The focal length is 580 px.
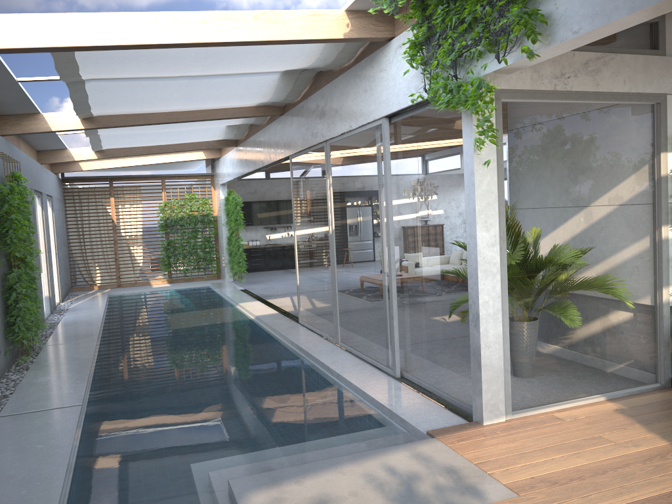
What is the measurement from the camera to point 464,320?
498 cm

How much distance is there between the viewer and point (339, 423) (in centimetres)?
510

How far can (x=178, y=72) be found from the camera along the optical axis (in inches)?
245

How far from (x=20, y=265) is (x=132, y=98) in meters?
2.62

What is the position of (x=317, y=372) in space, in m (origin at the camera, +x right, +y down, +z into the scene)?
(-0.21, 1.40, 6.78)

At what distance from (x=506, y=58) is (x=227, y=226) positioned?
1314cm

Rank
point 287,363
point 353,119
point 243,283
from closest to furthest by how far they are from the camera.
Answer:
1. point 353,119
2. point 287,363
3. point 243,283

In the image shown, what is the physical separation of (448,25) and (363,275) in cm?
321

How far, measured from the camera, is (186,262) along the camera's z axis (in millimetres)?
16707

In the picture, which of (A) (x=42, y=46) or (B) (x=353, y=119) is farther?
(B) (x=353, y=119)

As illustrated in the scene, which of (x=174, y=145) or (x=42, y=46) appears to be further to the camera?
(x=174, y=145)

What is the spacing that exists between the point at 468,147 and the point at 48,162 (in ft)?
34.4

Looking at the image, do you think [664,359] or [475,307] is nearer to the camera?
[475,307]

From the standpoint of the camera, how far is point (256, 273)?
1827 centimetres

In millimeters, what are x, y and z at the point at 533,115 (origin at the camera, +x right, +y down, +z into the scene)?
(1612, -1109, 4741)

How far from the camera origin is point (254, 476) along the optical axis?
13.0ft

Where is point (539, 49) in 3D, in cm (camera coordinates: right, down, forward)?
(130, -129, 372)

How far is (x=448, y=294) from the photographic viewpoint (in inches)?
205

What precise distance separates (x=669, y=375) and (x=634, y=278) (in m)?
0.98

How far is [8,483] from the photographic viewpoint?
4.07m

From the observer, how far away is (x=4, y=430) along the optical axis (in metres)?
5.15

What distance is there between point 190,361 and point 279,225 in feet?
40.1

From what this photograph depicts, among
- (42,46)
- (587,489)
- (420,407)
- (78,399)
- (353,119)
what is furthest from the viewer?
(353,119)
